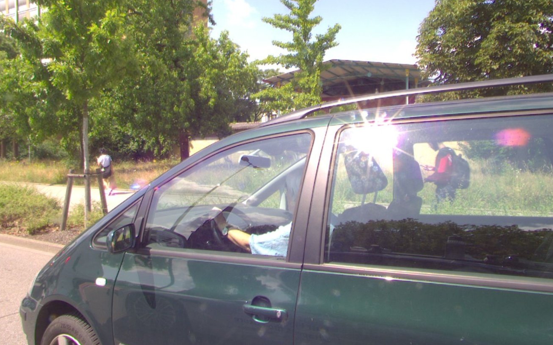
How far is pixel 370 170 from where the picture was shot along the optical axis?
1680 millimetres

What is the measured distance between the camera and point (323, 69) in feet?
53.3

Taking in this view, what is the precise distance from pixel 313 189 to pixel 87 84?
687cm

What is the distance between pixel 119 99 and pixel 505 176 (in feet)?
67.7

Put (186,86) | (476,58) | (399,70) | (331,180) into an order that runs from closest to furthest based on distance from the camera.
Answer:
(331,180)
(476,58)
(186,86)
(399,70)

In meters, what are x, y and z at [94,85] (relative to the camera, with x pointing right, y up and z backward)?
(-3.64, 1.67, -8.14)

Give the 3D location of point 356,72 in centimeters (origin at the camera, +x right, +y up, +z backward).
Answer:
(942, 1137, -4897)

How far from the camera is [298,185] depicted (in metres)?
2.01

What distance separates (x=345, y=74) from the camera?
1926 inches

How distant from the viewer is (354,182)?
1.73m

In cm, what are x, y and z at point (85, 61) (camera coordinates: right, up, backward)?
(-381, 214, -810)

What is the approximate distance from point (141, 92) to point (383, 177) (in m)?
18.9

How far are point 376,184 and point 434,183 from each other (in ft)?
0.72

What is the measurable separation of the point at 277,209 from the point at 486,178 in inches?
79.4

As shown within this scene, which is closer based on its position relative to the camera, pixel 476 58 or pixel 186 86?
pixel 476 58

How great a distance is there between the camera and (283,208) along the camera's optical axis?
3.40 meters

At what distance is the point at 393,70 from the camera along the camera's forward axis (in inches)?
1606

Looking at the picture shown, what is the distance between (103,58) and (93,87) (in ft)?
3.31

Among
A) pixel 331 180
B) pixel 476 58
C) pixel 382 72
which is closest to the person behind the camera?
pixel 331 180

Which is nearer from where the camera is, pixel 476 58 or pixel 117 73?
pixel 117 73

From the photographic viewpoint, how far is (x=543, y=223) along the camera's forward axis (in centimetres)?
255

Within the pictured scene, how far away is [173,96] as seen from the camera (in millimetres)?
18836

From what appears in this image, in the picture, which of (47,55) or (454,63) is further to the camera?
(454,63)
